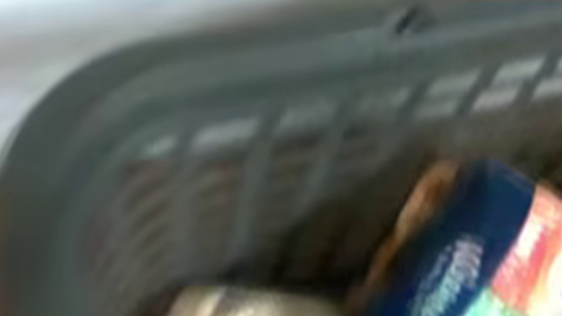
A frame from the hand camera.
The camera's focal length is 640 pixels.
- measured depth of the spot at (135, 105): 22.5cm
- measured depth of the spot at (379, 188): 37.5cm
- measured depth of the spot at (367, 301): 34.6cm
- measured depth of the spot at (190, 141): 25.8cm
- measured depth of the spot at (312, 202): 35.8cm
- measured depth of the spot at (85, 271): 19.7cm
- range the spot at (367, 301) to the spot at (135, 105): 18.1cm
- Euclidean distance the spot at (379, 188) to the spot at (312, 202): 4.3cm
